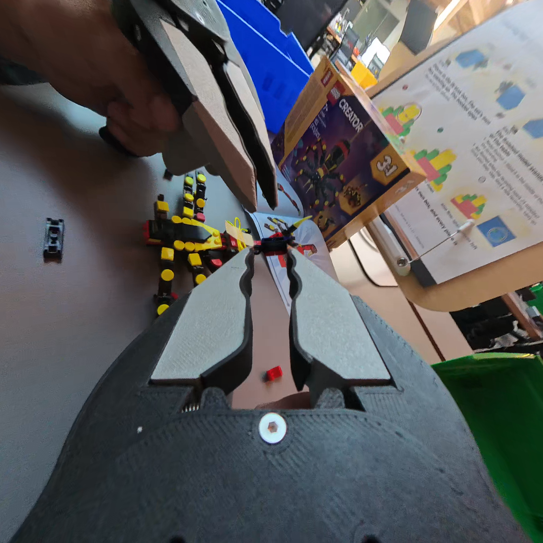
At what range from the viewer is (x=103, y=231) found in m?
0.166

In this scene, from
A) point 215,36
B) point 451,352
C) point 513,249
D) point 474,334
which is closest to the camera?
point 215,36

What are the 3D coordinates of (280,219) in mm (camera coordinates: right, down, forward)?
(12, -65, 285)

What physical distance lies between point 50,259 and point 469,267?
0.394 metres

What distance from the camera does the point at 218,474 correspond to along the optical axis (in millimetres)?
43

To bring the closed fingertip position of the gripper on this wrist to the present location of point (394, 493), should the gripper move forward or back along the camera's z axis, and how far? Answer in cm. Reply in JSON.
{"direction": "back", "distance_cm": 11.2}

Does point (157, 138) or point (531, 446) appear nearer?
point (157, 138)

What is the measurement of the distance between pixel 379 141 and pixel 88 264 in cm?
28.5

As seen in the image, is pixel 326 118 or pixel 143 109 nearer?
pixel 143 109

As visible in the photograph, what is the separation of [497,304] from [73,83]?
1.960 meters

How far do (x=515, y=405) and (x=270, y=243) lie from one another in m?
0.453

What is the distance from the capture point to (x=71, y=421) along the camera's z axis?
0.113 meters

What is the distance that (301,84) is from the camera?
356 mm

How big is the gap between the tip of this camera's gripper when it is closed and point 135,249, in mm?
105

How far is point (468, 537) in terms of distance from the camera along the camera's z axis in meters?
0.037

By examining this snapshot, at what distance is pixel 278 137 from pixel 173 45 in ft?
0.887

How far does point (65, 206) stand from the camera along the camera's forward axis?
0.160 m

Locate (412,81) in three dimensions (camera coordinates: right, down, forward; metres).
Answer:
(0.203, -0.273, 0.328)

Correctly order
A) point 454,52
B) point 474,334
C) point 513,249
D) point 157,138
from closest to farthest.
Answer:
point 157,138 → point 513,249 → point 454,52 → point 474,334

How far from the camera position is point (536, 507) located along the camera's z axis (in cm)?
29.9

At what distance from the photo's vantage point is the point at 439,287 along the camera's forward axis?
282 mm

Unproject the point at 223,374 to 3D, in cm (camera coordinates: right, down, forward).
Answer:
(-1.4, 3.0, 6.7)

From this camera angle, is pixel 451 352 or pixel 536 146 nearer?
pixel 536 146

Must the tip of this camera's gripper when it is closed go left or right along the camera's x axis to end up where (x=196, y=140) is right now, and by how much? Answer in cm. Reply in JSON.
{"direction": "left", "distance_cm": 4.2}

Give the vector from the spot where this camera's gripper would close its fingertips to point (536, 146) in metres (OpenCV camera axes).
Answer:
(0.308, -0.131, 0.111)

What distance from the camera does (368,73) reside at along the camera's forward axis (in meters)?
1.986

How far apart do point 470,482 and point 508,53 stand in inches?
18.89
